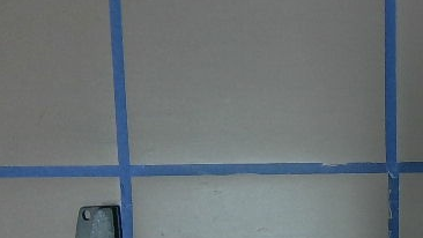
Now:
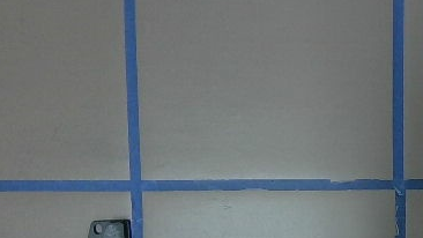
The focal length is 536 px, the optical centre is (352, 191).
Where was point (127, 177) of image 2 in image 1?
[115, 162]
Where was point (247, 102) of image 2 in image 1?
[237, 84]
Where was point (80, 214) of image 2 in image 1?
[68, 200]
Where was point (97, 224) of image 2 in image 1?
[86, 210]
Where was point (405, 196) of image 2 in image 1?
[398, 180]
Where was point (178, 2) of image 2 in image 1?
out of view
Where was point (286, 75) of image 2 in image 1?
[275, 56]
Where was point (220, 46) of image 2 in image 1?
[208, 27]
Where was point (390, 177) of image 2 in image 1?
[383, 160]
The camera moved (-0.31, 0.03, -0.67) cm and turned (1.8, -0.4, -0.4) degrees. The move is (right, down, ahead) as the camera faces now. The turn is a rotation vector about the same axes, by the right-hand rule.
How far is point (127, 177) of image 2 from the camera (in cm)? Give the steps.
Match in image 1: (115, 162)
Lens distortion: small
Without the rotation = (115, 162) rotated by (-1.8, 0.4, 0.4) degrees = (120, 177)
Parallax in x = 120 - 127 = -7 px, too small to triangulate
Estimated depth ~ 48.8 cm
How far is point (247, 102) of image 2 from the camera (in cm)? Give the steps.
Match in image 1: (237, 84)
Lens distortion: small
Without the rotation = (237, 84) rotated by (-1.8, 0.4, 0.4) degrees = (242, 101)
Parallax in x = 242 - 247 = -5 px, too small to triangulate
Estimated depth ~ 48.5 cm
